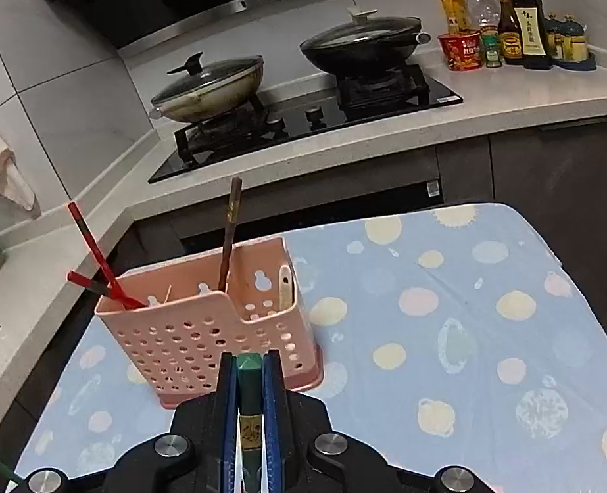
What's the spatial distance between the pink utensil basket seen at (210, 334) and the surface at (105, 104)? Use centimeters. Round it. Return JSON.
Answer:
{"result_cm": 102}
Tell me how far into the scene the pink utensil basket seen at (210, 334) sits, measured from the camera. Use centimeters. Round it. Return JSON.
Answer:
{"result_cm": 34}
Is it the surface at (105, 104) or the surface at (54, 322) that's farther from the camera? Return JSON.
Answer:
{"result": "surface at (105, 104)"}
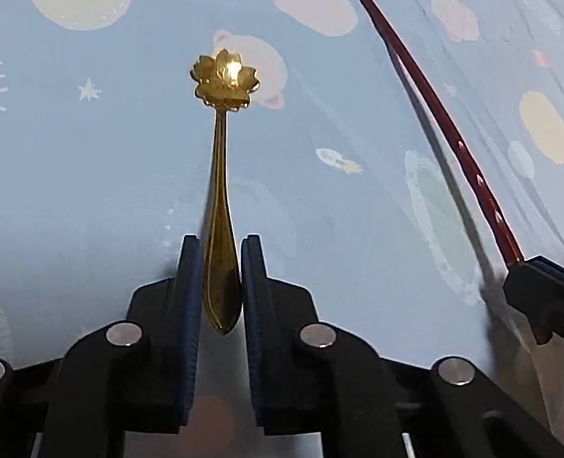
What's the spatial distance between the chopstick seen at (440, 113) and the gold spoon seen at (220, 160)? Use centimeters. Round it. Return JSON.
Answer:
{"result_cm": 12}
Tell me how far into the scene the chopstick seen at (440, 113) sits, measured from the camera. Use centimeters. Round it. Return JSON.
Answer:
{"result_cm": 21}
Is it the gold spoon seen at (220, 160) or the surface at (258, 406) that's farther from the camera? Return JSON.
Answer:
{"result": "gold spoon seen at (220, 160)"}
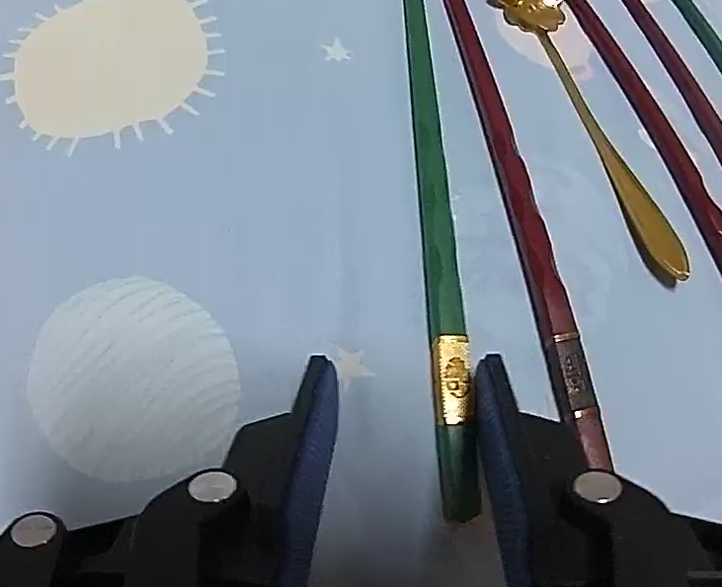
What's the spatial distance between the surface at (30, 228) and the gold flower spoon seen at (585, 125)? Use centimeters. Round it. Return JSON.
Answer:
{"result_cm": 16}
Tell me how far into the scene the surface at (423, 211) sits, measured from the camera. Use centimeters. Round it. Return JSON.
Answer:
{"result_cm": 15}
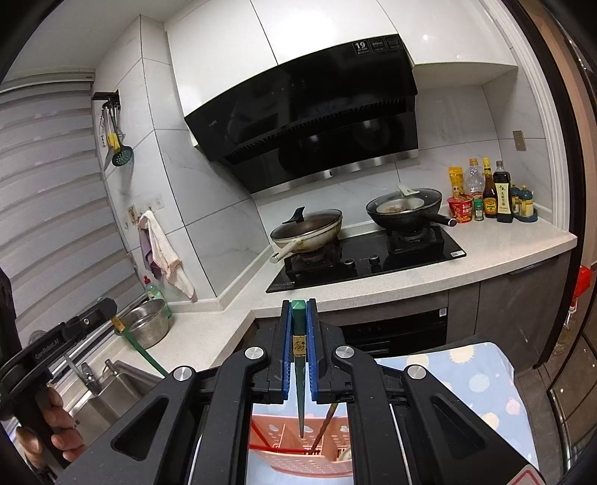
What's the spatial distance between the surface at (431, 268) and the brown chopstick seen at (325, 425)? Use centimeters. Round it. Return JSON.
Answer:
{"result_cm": 59}
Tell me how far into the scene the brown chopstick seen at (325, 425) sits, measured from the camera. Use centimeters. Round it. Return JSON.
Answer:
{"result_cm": 25}
